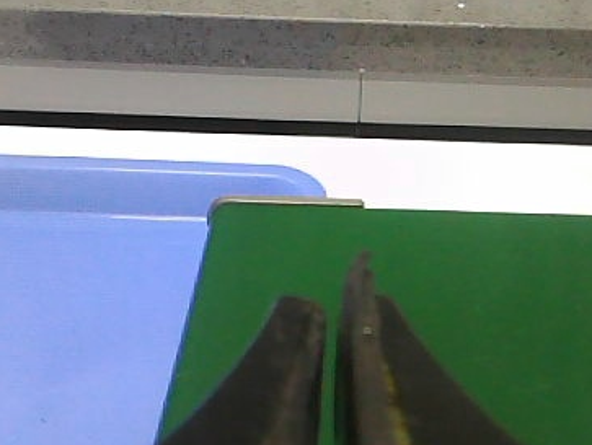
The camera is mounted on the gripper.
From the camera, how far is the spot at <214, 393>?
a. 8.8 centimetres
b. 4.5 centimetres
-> a.
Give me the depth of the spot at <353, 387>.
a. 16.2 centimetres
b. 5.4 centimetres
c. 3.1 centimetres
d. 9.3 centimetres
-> d.
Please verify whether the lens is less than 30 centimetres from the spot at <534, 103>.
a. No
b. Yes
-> a.
